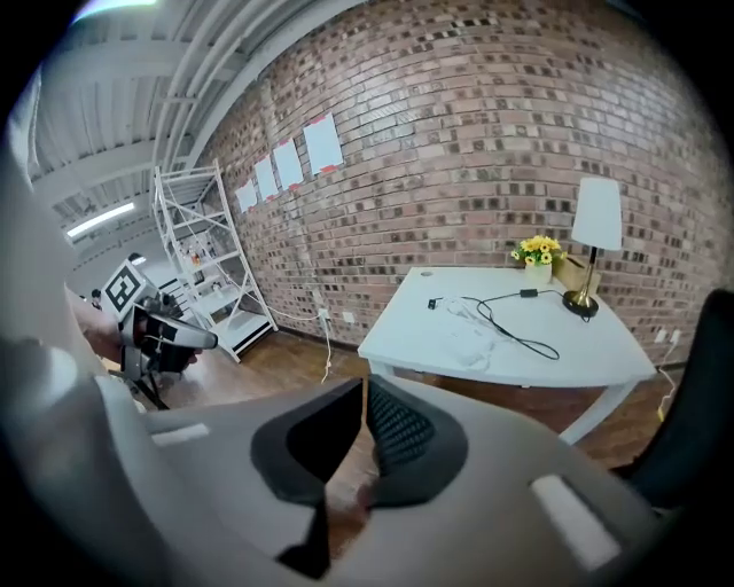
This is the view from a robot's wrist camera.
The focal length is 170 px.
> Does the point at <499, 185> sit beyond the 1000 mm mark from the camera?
no
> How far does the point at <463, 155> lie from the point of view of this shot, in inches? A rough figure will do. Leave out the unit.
21
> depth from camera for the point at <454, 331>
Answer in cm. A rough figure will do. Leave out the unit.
39
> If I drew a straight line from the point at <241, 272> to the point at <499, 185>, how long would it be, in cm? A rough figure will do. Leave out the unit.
235
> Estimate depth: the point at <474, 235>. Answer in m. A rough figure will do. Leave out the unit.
0.68
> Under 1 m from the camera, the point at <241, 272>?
no
